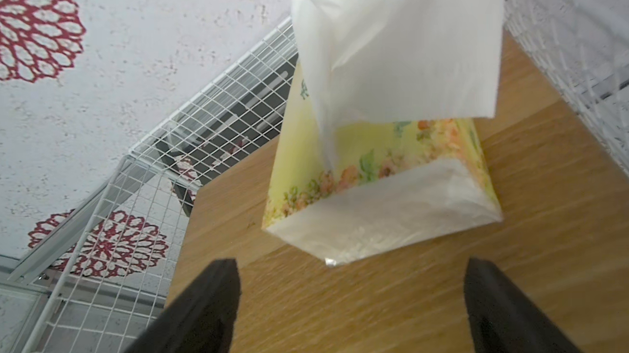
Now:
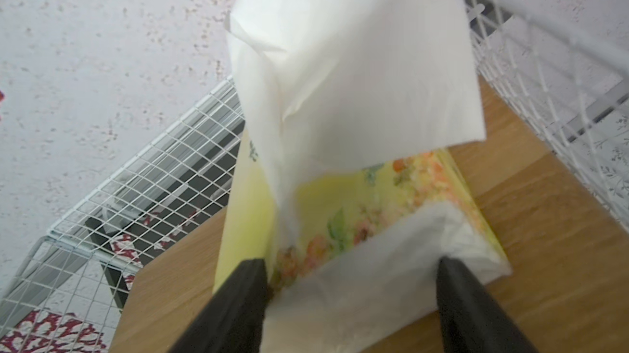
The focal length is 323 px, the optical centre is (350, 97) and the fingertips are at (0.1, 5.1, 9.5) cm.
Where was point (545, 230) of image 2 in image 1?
[549, 161]
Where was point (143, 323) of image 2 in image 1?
[208, 227]
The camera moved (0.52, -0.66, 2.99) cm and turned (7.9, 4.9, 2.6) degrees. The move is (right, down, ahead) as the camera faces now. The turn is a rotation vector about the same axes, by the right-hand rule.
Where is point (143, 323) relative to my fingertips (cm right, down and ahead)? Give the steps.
In image 1: (208, 227)
Lens distortion: small, but non-square pixels can throw off triangulation
Depth by eye ≈ 22.2 cm
Right of the camera ≈ -14.2 cm
Down from the camera ≈ 14.6 cm
Offset = (right, down, depth) - fingertips = (-14.2, 14.6, 22.2) - (0.1, 5.1, 9.5) = (-14.3, 9.5, 12.7) cm
Would the fingertips close on that exact spot? no
